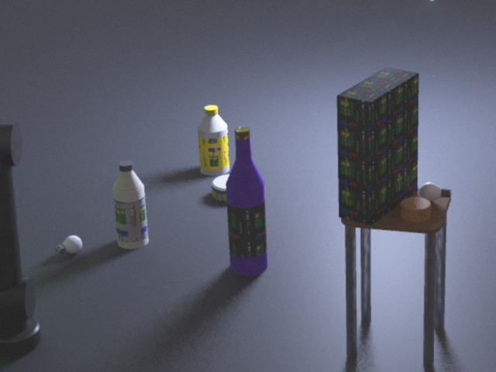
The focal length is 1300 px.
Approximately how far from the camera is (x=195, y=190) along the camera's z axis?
2.991 m

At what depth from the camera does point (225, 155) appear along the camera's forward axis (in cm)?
305.6

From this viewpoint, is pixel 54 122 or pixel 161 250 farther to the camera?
pixel 54 122

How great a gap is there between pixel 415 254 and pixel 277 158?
586 mm

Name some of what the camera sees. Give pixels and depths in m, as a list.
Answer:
- cylinder (415, 209): 2.174 m

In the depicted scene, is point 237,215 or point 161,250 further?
point 161,250

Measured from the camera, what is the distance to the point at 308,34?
399.1cm

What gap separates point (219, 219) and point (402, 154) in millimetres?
720

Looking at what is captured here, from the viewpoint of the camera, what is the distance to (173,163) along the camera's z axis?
10.283 feet

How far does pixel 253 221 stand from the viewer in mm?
2561

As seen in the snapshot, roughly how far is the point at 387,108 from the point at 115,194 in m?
0.769

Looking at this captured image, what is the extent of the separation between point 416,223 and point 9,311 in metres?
0.746

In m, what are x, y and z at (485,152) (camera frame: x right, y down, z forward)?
(0.568, -0.081, 3.116)

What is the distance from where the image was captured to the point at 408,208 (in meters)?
2.181

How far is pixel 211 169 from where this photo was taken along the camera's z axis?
120.24 inches

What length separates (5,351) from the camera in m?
2.362

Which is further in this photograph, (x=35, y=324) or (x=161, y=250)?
(x=161, y=250)

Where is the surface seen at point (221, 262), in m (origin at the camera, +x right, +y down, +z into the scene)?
(-0.055, 0.156, 2.665)
